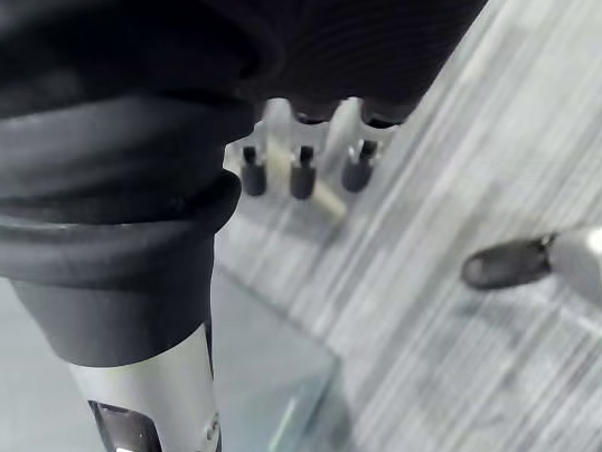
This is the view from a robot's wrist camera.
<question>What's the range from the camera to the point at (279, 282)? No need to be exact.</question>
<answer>Measured from the camera, the point at (279, 282) is 70 cm away.</answer>
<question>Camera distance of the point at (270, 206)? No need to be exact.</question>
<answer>The point at (270, 206) appears at a camera distance of 73 cm.</answer>
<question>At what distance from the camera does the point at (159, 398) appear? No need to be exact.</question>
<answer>The distance from the camera to the point at (159, 398) is 7 cm.</answer>
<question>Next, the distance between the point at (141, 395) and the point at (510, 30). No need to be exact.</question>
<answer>The estimated distance from the point at (510, 30) to the point at (141, 395) is 68 cm.</answer>
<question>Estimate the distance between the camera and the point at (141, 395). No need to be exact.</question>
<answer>Seen from the camera, the point at (141, 395) lies at a depth of 7 cm.</answer>
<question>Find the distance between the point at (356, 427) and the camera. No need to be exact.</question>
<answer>Along the camera's viewing axis, the point at (356, 427) is 59 cm out.</answer>
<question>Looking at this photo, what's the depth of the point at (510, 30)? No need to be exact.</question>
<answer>From the viewpoint of this photo, the point at (510, 30) is 53 cm away.</answer>
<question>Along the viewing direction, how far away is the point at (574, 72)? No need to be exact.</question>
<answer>The point at (574, 72) has a depth from the camera of 48 cm.</answer>
